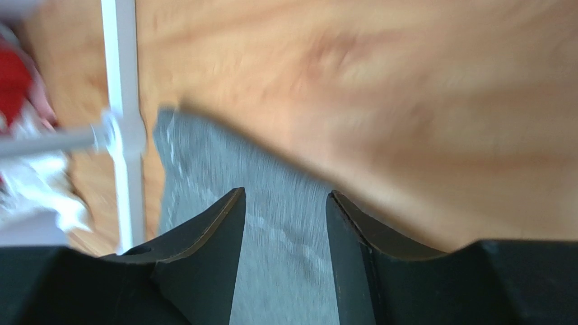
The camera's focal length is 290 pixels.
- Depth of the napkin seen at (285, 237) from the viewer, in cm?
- Close to 21.8 cm.
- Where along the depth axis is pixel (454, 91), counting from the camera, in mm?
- 131 mm.
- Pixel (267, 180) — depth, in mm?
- 217 mm or so.
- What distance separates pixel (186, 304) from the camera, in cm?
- I'd estimate 6.7 cm.
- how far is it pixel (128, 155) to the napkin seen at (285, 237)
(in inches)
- Around 8.5 in, point to point.
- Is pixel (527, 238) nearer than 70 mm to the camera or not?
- no
